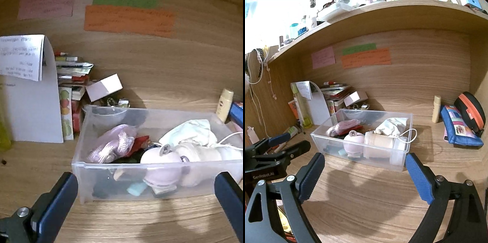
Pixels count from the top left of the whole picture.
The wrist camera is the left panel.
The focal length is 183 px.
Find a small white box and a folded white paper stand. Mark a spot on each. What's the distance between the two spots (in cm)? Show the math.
Small white box: pixel (105, 86), depth ≈ 36.2 cm
Folded white paper stand: pixel (34, 98), depth ≈ 29.0 cm
Difference in the image plane ≈ 12.7 cm
Depth difference = 36.2 - 29.0 = 7.2 cm
Distance = √(difference in the image plane² + depth difference²) = √(12.7² + 7.2²) = 14.6 cm
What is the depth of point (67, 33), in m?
0.354
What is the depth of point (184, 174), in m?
0.227
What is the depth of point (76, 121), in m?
0.349
